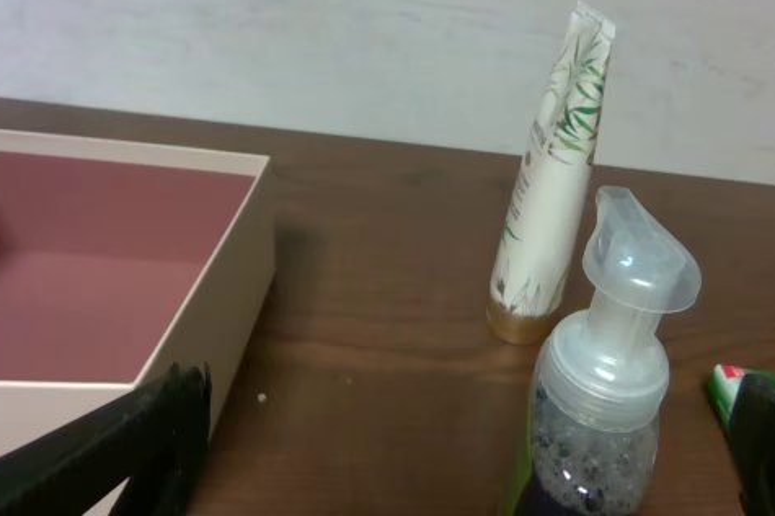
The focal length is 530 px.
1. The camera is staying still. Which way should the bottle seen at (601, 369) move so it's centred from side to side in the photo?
left
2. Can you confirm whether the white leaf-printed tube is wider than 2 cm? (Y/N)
Y.
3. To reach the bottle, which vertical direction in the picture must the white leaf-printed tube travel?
down
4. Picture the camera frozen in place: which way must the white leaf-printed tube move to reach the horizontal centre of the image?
left
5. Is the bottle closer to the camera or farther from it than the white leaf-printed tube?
closer
